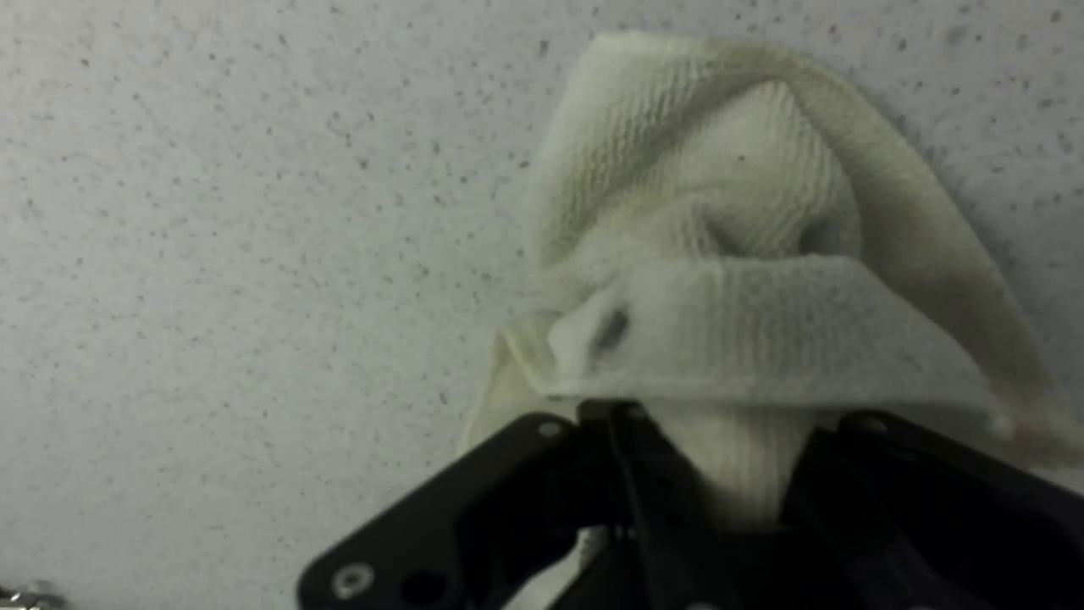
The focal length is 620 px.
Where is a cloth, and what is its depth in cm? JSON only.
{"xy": [773, 289], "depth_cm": 12.0}
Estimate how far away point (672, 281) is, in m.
0.12
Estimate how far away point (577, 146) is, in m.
0.15
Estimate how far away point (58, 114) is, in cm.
16.9
